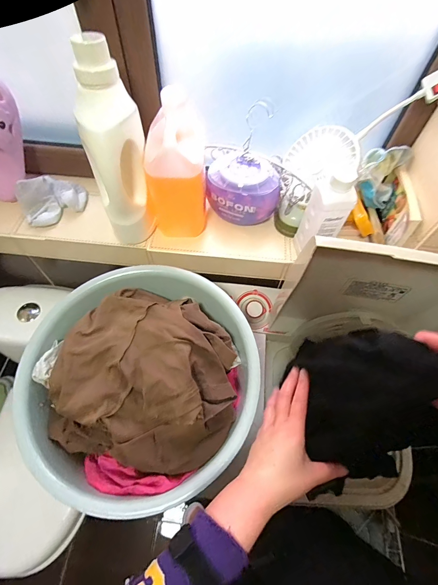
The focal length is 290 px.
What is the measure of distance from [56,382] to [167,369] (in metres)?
0.166

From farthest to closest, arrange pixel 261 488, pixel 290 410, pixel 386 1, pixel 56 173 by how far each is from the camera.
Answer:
pixel 56 173 > pixel 386 1 > pixel 290 410 > pixel 261 488

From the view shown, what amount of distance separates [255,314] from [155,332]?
0.263m

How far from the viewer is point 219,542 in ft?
0.921

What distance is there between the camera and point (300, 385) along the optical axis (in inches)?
15.67

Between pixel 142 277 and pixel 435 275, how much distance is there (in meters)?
0.528

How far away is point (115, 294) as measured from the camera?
520mm

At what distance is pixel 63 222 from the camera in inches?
26.19

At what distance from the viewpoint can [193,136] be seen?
51.3 cm

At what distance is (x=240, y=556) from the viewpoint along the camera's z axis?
0.922ft

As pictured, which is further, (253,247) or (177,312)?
(253,247)

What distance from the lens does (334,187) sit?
0.486 m

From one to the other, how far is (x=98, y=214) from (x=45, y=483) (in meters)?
0.539

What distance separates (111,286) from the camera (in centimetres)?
59.3

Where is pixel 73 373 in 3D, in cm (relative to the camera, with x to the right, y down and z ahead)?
(-21.7, 12.1, 43.8)

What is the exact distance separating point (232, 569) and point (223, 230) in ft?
1.943

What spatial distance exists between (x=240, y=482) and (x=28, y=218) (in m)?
0.655

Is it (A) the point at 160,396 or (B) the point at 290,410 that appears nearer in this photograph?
(B) the point at 290,410

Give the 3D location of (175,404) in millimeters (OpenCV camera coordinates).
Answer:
(-61, 155, 409)

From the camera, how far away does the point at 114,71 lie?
44.7 centimetres

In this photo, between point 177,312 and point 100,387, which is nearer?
point 100,387

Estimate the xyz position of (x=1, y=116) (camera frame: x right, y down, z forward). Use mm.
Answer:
(-421, -341, 567)

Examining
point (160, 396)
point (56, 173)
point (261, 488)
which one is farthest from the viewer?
point (56, 173)
